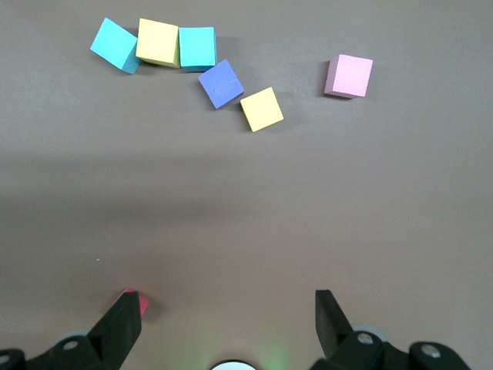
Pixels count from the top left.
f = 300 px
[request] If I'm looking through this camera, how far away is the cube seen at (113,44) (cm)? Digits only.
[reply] 50.0
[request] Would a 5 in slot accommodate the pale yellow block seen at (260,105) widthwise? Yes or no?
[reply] Yes
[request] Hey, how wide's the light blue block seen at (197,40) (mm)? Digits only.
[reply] 62
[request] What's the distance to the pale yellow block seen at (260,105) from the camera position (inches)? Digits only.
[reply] 20.9
